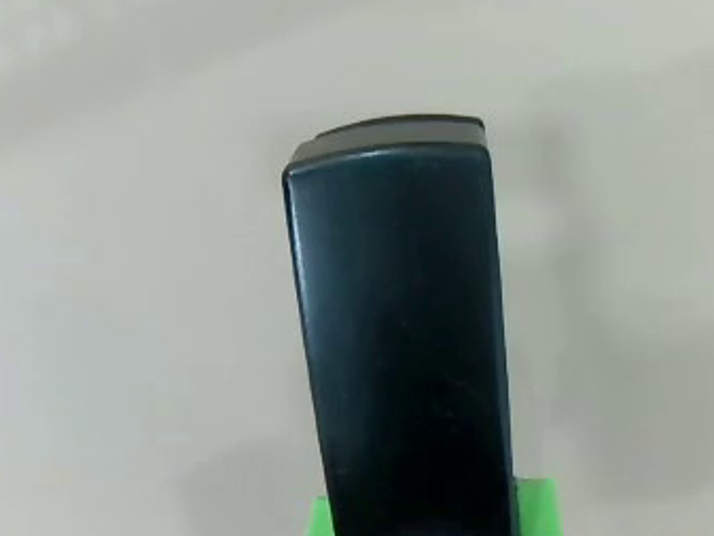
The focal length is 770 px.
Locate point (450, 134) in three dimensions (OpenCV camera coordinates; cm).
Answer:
(1.2, -1.8, 10.1)

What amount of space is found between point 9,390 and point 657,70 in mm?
214

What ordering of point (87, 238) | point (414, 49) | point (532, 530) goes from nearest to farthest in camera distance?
point (532, 530) → point (414, 49) → point (87, 238)

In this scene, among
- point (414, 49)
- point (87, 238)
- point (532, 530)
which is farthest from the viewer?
point (87, 238)

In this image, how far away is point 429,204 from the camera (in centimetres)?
9.9

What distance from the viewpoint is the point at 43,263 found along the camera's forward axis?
0.217 m

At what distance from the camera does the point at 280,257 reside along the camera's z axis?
8.21 inches

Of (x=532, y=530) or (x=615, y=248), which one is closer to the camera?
(x=532, y=530)

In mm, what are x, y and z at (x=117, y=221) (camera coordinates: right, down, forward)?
(-68, -14, 212)

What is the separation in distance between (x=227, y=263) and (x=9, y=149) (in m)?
0.076

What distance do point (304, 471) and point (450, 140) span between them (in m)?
0.147

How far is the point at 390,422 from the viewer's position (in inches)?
4.21

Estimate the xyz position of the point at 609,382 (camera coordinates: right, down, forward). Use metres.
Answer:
(0.070, 0.031, 0.204)

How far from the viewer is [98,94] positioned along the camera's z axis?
20.6cm

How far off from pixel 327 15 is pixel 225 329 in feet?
0.297

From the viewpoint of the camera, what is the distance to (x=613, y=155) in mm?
192

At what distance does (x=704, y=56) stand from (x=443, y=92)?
0.071 metres

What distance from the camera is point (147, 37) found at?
7.91 inches

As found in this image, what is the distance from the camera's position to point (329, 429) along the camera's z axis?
0.355 ft

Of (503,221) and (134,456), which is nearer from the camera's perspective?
(503,221)

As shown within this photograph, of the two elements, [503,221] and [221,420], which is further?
[221,420]

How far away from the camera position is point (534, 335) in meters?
0.204

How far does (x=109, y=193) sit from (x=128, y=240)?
0.014m
